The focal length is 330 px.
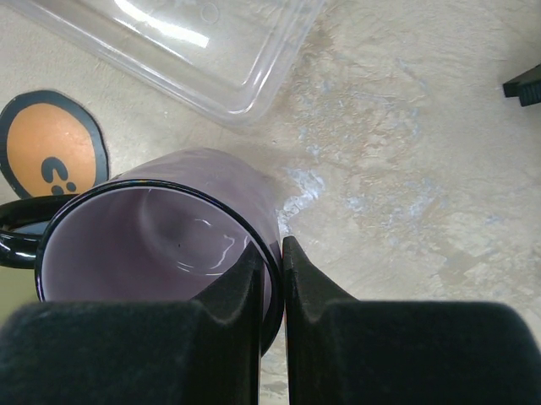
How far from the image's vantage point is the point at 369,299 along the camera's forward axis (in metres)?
0.27

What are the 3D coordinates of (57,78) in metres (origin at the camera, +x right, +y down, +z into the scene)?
(-0.145, -0.085, 0.217)

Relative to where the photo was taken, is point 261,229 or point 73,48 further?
point 73,48

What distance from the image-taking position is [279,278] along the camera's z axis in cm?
9.5

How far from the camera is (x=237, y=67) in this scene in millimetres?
207

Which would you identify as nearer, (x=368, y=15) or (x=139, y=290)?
(x=139, y=290)

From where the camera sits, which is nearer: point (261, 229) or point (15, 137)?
point (261, 229)

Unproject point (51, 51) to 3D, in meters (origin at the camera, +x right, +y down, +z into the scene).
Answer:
(-0.145, -0.100, 0.211)

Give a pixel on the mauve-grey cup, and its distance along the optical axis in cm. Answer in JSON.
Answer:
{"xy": [161, 245], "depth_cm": 18.5}

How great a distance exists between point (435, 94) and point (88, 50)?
22.1 cm

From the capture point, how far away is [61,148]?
0.770 feet

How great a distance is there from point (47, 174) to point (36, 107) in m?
0.05

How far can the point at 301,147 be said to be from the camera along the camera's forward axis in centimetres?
22.3

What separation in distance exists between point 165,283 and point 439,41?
8.20 inches

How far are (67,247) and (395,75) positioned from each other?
0.20 m

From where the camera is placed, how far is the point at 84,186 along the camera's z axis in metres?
0.24

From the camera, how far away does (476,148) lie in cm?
21.5

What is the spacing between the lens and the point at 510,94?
0.19 meters
